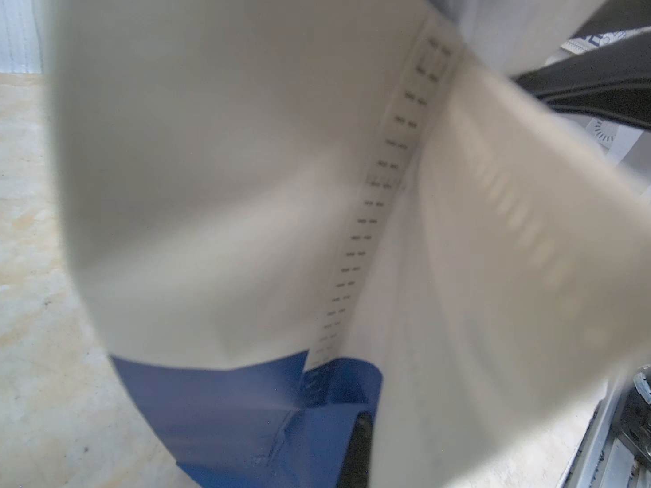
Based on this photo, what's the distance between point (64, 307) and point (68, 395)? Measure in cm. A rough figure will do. Straight line: 6 centimetres.
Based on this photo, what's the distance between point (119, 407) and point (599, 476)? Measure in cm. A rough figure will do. Straight line: 41 centimetres.
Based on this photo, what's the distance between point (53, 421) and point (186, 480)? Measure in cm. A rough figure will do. Straight line: 9 centimetres.
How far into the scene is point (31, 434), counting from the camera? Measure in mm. Roughly 203 millimetres from the viewpoint.
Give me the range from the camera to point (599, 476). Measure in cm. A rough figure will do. I'd say 24 centimetres.
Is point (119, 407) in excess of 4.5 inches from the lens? yes
